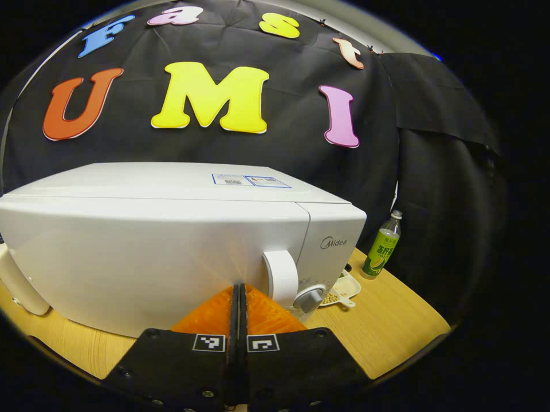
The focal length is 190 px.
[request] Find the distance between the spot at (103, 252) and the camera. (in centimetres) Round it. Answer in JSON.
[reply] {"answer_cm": 8}
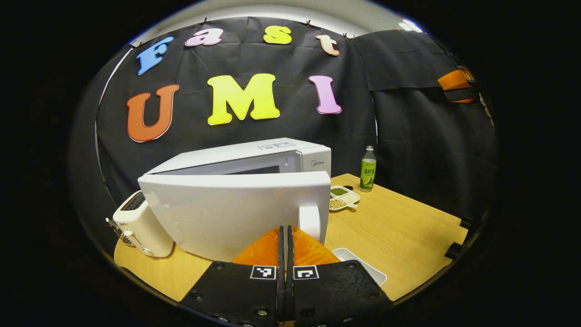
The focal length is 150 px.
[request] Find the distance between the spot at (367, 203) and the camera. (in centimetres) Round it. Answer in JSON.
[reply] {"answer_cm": 45}
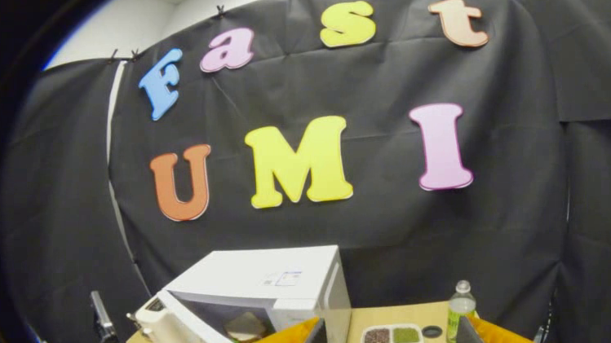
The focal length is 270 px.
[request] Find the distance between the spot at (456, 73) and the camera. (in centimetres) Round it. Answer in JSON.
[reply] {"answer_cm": 71}
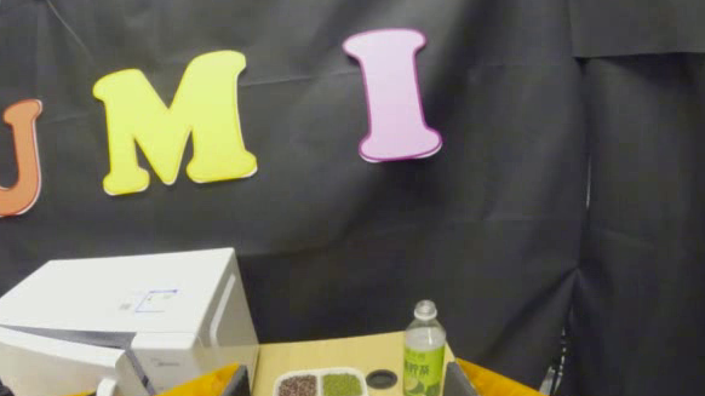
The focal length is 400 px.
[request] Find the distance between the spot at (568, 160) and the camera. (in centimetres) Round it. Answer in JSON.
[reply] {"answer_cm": 78}
